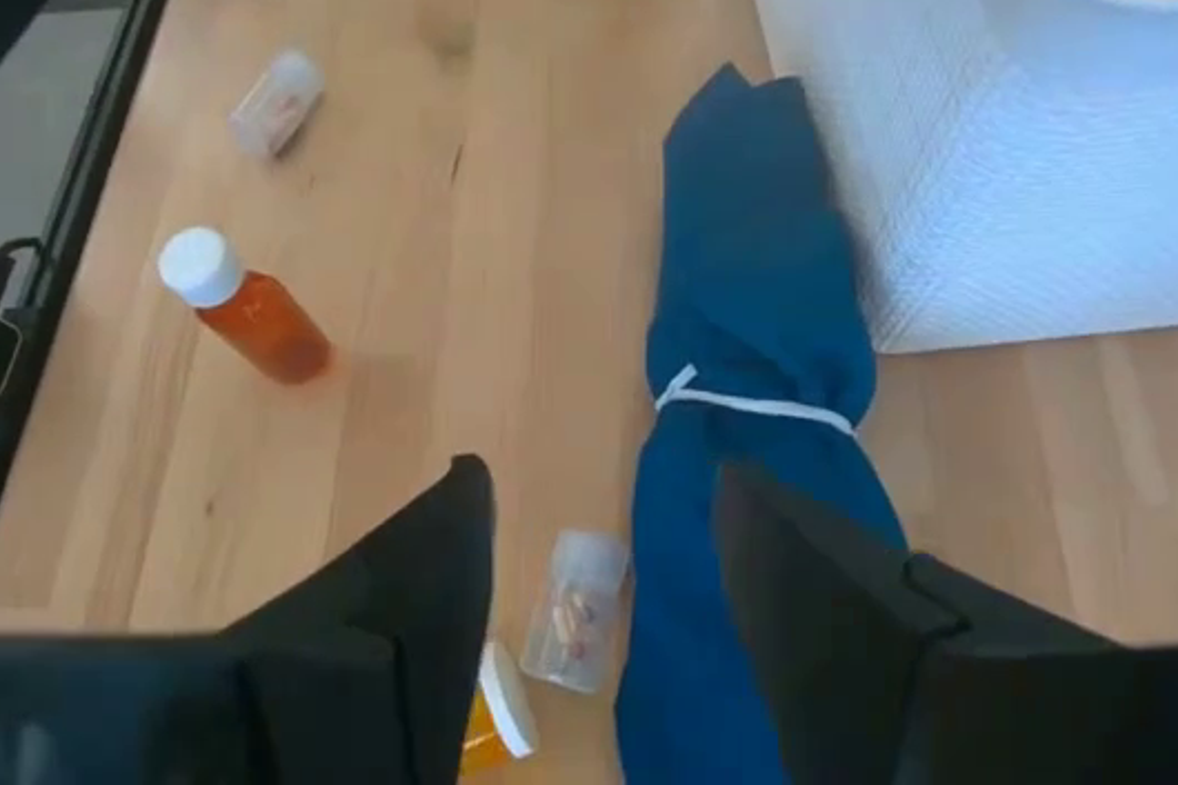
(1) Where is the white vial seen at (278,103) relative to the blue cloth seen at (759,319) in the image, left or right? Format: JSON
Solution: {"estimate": "left"}
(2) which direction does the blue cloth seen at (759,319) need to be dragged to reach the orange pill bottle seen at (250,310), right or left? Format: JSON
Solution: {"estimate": "left"}
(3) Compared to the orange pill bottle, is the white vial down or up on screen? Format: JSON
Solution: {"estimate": "up"}
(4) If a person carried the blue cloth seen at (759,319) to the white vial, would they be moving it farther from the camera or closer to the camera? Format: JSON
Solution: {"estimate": "farther"}
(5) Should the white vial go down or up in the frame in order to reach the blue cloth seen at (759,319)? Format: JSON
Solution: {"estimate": "down"}
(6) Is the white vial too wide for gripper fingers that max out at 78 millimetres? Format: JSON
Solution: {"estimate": false}
